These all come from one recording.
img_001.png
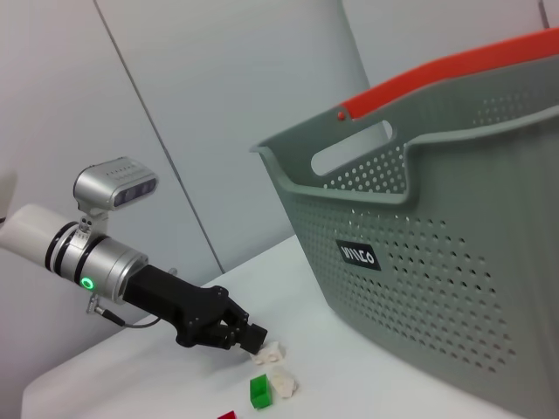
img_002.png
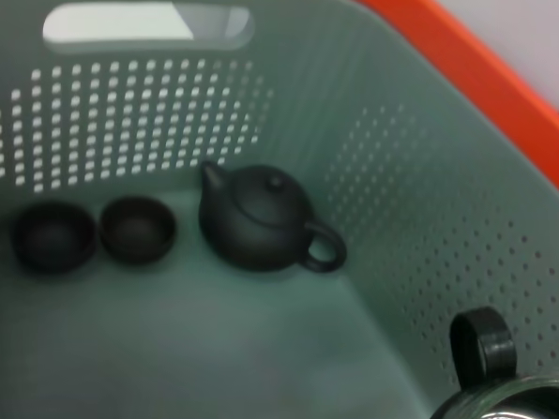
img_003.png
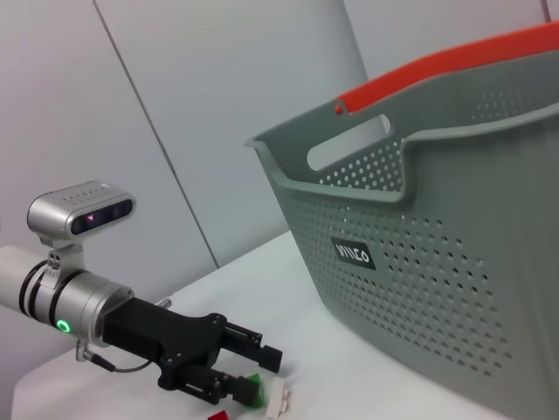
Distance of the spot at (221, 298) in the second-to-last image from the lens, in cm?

I'd estimate 36.1 centimetres.

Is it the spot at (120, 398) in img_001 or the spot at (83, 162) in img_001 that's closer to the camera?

The spot at (120, 398) in img_001 is closer.

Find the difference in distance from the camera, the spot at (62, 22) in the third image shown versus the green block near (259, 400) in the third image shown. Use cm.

24.7 centimetres more distance.

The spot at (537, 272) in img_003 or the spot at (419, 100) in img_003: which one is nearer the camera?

The spot at (537, 272) in img_003, I think.

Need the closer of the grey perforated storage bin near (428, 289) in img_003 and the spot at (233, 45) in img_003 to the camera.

It's the grey perforated storage bin near (428, 289) in img_003.

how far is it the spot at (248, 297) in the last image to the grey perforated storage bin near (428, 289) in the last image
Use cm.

Around 36.8 centimetres.

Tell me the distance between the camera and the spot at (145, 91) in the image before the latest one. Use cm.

It's roughly 32.4 centimetres from the lens.

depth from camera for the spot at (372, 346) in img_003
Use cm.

46.4 centimetres.

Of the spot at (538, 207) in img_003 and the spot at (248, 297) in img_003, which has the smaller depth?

Should be the spot at (538, 207) in img_003.

